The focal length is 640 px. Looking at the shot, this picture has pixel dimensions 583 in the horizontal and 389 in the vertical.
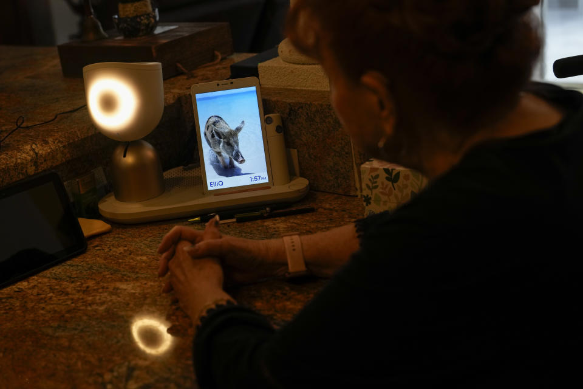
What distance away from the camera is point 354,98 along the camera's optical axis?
2.47 feet

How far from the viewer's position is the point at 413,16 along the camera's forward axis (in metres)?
0.64

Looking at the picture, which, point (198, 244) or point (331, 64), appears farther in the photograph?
point (198, 244)

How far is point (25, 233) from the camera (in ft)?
4.00

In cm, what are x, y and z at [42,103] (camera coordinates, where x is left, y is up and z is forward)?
(69, 25, 177)

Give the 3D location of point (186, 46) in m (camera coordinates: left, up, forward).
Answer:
(0.32, 0.45, 1.93)

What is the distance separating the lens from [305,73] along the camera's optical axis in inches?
62.6

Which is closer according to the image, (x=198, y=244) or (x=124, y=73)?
(x=198, y=244)

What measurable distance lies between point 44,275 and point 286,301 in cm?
49

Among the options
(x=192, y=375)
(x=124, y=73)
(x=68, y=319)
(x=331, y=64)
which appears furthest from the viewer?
(x=124, y=73)

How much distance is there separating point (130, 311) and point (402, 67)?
0.65m

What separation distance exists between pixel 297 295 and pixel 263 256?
3.7 inches

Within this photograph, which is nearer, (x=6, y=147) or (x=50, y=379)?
(x=50, y=379)

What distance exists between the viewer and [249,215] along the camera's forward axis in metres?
1.40

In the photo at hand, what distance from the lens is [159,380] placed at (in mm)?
895

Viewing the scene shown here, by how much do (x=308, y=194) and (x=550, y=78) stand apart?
11.3 ft

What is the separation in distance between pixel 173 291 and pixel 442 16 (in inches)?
27.3

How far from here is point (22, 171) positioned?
1348 mm

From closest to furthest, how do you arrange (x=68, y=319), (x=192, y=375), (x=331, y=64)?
(x=331, y=64) < (x=192, y=375) < (x=68, y=319)

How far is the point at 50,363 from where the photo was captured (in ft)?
3.16

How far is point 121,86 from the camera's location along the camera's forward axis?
1.35 m

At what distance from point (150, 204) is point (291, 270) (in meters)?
0.45

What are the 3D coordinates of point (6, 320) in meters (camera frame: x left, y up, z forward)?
(0.49, -0.21, 1.09)
